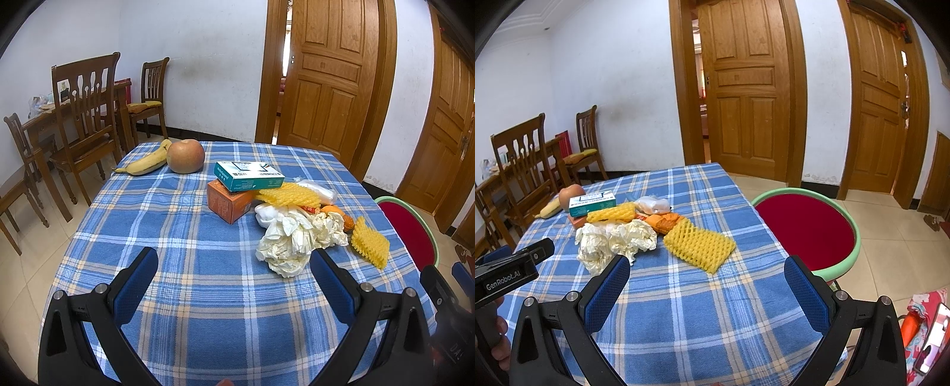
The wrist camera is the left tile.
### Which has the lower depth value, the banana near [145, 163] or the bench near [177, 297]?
the bench

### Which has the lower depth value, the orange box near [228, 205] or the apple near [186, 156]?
the orange box

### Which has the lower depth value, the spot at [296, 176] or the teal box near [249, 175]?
the teal box near [249, 175]

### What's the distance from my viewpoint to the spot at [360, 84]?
roughly 99.9cm

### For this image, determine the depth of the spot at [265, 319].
roughly 15.1cm

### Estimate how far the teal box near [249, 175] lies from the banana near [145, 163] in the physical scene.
roughly 21.3cm

